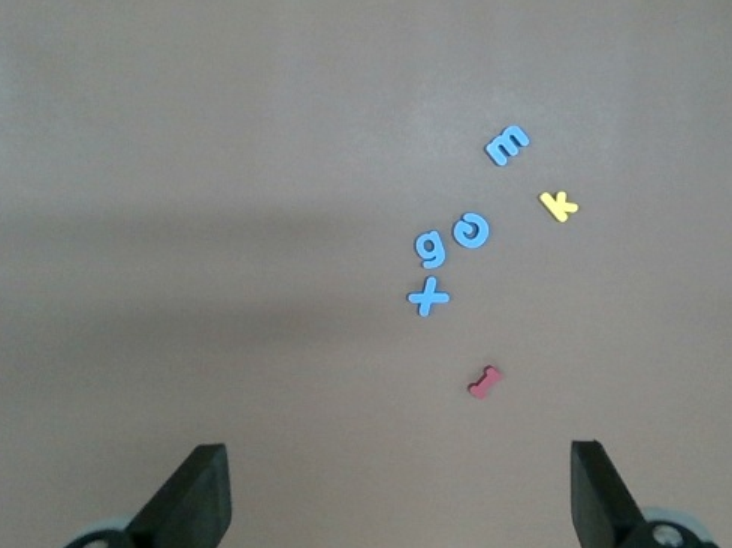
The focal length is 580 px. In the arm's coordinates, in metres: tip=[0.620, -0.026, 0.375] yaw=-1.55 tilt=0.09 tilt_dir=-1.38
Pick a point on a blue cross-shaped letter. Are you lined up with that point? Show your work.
Blue cross-shaped letter: pixel (427, 298)
Going straight down, the gripper lands at: (386, 263)
Gap right in the image ≈ 0.037 m
Gap up in the image ≈ -0.033 m
Image right, in the arm's axes = (cos(yaw), sin(yaw)) = (cos(-1.55), sin(-1.55)) = (0.021, -1.000)
Image up, in the arm's axes = (-sin(yaw), cos(yaw)) = (1.000, 0.021)
Move = gap right · image right + gap up · image up = 0.037 · (0.021, -1.000) + (-0.033) · (1.000, 0.021) = (-0.032, -0.038) m
New position = tip + move = (0.620, -0.026) + (-0.032, -0.038) = (0.588, -0.064) m
Distance to move = √((-0.032)² + (-0.038)²) = 0.050 m
Lined up (within 0.02 m)? 0.050 ≥ 0.02, so no
